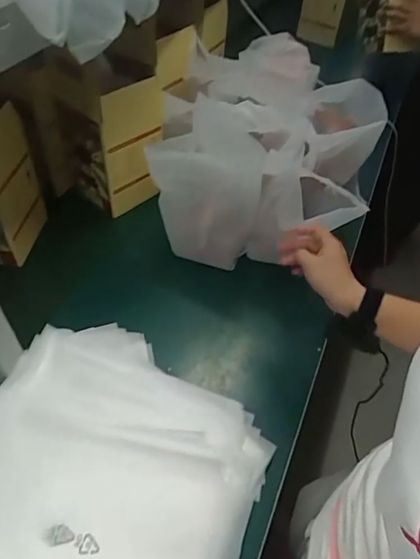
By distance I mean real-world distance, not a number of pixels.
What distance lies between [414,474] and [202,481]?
0.377m

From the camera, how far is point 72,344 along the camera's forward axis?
0.659 m

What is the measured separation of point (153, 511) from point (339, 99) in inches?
32.13

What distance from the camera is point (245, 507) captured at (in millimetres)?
559

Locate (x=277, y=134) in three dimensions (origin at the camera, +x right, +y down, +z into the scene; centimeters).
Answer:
(13.3, -28.5, 85.1)

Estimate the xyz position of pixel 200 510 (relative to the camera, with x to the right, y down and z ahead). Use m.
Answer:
(-0.012, 0.292, 0.546)

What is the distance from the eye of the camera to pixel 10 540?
0.517 meters

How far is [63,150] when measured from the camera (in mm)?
892

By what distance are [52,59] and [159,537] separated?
735 mm

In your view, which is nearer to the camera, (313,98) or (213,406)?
(213,406)

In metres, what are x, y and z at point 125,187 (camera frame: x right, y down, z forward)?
(-0.177, -0.193, 0.910)

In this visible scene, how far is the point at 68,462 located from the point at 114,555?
12.6 centimetres

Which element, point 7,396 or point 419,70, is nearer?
point 7,396

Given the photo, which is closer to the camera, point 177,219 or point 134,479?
point 134,479

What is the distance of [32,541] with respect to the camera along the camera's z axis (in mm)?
518

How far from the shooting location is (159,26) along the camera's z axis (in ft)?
3.043

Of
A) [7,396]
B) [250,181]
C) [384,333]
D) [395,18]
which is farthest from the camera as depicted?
[395,18]

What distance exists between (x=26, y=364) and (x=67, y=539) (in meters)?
0.238

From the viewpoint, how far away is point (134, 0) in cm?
57.7

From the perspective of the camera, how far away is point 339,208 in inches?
27.85

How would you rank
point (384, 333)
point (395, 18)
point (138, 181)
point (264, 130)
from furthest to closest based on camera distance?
point (395, 18) > point (138, 181) > point (264, 130) > point (384, 333)

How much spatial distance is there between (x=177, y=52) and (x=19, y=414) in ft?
2.593

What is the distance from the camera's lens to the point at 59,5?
0.470 metres
